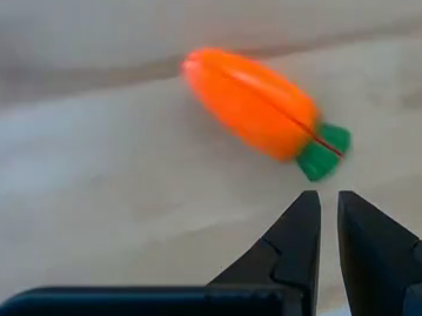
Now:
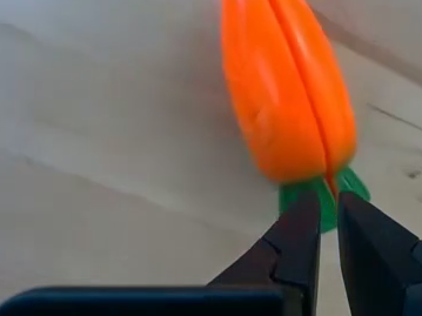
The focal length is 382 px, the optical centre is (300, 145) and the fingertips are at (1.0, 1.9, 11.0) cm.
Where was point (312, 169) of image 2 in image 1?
[303, 141]
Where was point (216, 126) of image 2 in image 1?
[238, 152]
